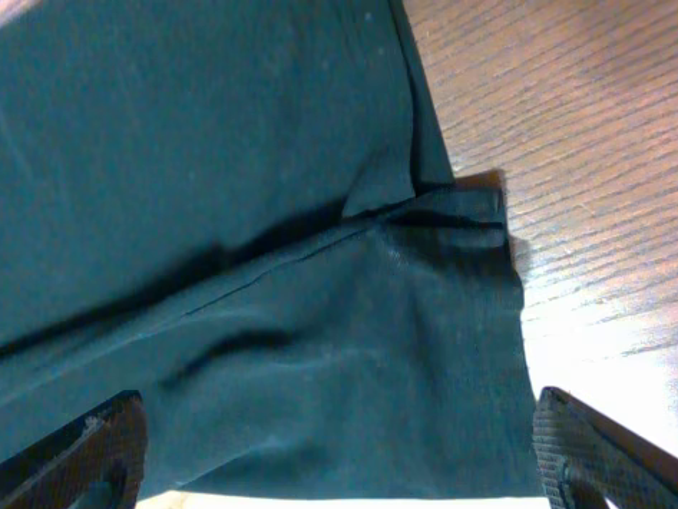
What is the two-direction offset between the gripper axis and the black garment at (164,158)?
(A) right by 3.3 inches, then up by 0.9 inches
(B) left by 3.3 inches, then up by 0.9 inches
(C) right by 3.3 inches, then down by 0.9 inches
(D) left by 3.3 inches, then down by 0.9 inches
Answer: B
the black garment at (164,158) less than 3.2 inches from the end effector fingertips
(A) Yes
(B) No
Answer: B
